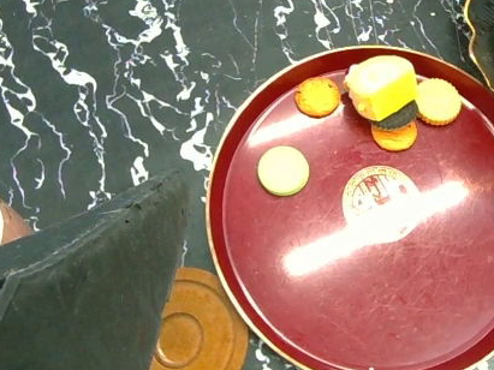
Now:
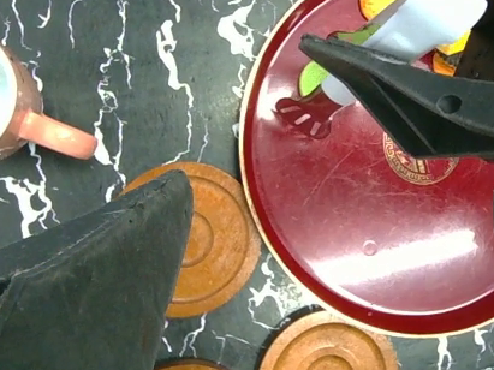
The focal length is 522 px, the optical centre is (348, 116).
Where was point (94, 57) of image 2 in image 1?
[82, 201]
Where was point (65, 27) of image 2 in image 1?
[57, 183]
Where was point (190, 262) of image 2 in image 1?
[186, 360]
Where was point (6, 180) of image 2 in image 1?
hidden
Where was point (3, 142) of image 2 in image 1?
out of view
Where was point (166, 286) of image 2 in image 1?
on the gripper
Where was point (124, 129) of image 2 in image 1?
hidden
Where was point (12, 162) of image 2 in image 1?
hidden
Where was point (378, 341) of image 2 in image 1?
out of view
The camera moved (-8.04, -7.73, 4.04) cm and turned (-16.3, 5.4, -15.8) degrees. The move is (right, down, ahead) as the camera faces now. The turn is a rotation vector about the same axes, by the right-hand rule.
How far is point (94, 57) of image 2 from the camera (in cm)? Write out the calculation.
Match in image 1: (82, 201)
Lens distortion: small
Corrected for the turn = (82, 201) rotated by (16.3, -5.4, 15.8) degrees = (19, -35)
Disparity in y = -35 - 57 = -92 px
Pixels from centre = -35 - 116 = -151 px
Depth = (focal length * move down - pixels from centre * move ahead) / disparity = (522 * (-7.73) - (-151) * 4.04) / (-92) = (-4035.06 - (-610.04)) / (-92) = -3425.02 / (-92) = 37.2 cm
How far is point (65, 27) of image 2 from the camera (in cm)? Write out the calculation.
Match in image 1: (57, 183)
Lens distortion: small
Corrected for the turn = (57, 183) rotated by (16.3, -5.4, 15.8) degrees = (-7, -62)
Disparity in y = -62 - 27 = -89 px
Pixels from centre = -62 - 116 = -178 px
Depth = (focal length * move down - pixels from centre * move ahead) / disparity = (522 * (-7.73) - (-178) * 4.04) / (-89) = (-4035.06 - (-719.12)) / (-89) = -3315.94 / (-89) = 37.3 cm
